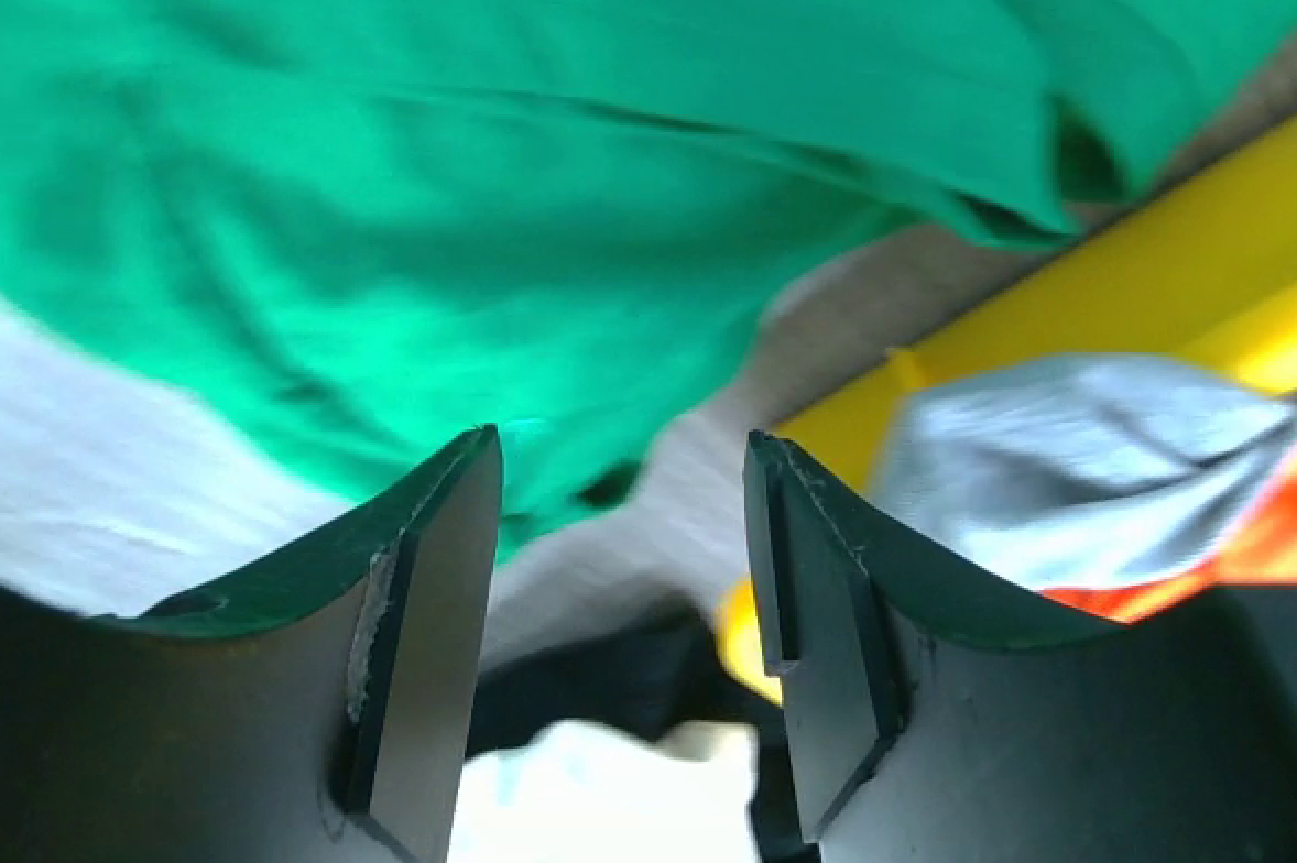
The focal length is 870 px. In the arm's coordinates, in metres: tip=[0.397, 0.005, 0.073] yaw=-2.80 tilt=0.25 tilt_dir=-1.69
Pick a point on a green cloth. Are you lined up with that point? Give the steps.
Green cloth: pixel (390, 137)
Going straight down, the gripper lands at: (611, 348)
Gap right in the image ~ -0.039 m
Gap up in the image ~ 0.038 m
Image right, in the arm's axes = (cos(yaw), sin(yaw)) = (cos(-2.80), sin(-2.80)) = (-0.942, -0.335)
Image up, in the arm's axes = (-sin(yaw), cos(yaw)) = (0.335, -0.942)
Move = gap right * image right + gap up * image up = -0.039 * (-0.942, -0.335) + 0.038 * (0.335, -0.942) = (0.049, -0.023) m
Goal = tip + move = (0.397, 0.005) + (0.049, -0.023) = (0.446, -0.018) m
Distance to move = sqrt(0.049**2 + (-0.023)**2) = 0.054 m
Lined up (within 0.02 m)? 0.054 >= 0.02, so no
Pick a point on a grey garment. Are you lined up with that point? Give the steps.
Grey garment: pixel (1066, 472)
Going straight down, the gripper lands at: (611, 348)
Gap right in the image ~ 0.072 m
Gap up in the image ~ 0.004 m
Image right, in the arm's axes = (cos(yaw), sin(yaw)) = (cos(-2.80), sin(-2.80)) = (-0.942, -0.335)
Image up, in the arm's axes = (-sin(yaw), cos(yaw)) = (0.335, -0.942)
Move = gap right * image right + gap up * image up = 0.072 * (-0.942, -0.335) + 0.004 * (0.335, -0.942) = (-0.066, -0.028) m
Goal = tip + move = (0.397, 0.005) + (-0.066, -0.028) = (0.331, -0.023) m
Distance to move = sqrt((-0.066)**2 + (-0.028)**2) = 0.072 m
Lined up (within 0.02 m)? 0.072 >= 0.02, so no
